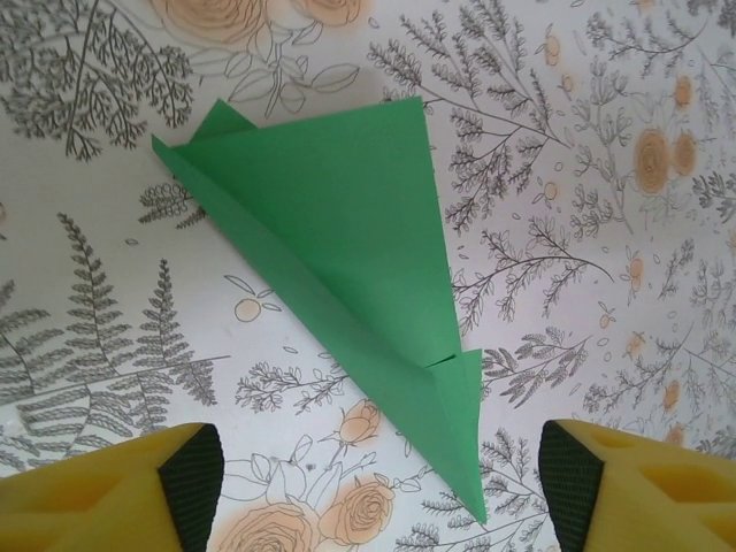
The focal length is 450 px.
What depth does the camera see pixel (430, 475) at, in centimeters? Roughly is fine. 20
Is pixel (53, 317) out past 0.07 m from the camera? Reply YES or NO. YES
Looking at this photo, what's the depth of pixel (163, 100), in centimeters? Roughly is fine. 13
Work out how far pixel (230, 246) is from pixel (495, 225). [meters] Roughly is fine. 0.12
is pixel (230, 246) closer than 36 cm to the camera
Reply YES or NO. YES
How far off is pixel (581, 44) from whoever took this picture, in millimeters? 228
